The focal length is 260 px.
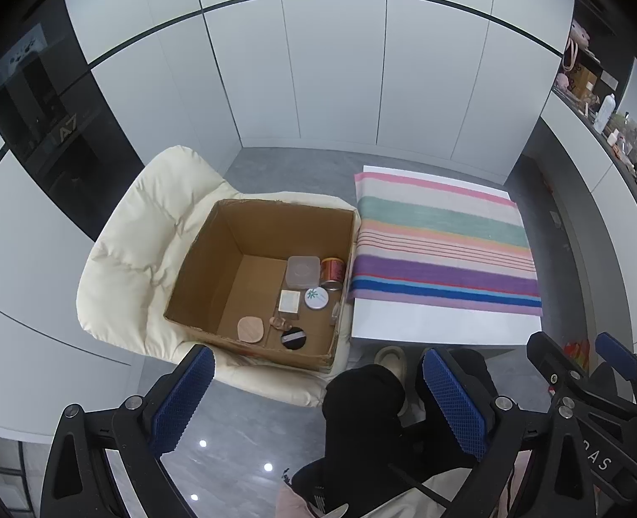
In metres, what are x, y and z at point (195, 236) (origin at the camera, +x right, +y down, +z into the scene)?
(-0.324, -0.063, 0.625)

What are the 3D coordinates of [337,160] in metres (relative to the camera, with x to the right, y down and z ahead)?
(0.113, -0.590, 1.477)

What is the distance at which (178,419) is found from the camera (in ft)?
0.231

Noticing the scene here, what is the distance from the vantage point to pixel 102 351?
2.271 feet

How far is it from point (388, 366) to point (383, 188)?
1.963 ft

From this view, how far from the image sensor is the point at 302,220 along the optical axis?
52.6cm

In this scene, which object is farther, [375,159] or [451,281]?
[375,159]

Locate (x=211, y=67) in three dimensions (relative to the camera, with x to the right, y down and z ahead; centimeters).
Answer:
(-57.6, -106.0, 103.4)

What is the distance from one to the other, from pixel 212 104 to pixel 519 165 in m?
2.177

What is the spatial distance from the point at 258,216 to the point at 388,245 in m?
0.325

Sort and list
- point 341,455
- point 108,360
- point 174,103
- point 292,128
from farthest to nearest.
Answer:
point 292,128, point 174,103, point 108,360, point 341,455

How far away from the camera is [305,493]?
13.30 inches

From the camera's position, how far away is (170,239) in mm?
570

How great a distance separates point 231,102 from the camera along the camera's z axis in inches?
51.26

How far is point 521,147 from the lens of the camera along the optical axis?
107.7 cm

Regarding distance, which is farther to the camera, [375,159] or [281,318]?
[375,159]

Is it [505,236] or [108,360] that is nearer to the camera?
[505,236]

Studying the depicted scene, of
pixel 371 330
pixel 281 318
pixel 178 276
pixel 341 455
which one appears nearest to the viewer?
pixel 341 455

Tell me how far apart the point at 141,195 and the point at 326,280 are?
486 millimetres

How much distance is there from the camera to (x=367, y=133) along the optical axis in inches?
54.01

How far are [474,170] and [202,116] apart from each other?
5.317 ft

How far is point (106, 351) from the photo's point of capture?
714 mm

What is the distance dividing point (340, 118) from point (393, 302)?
46.18 inches
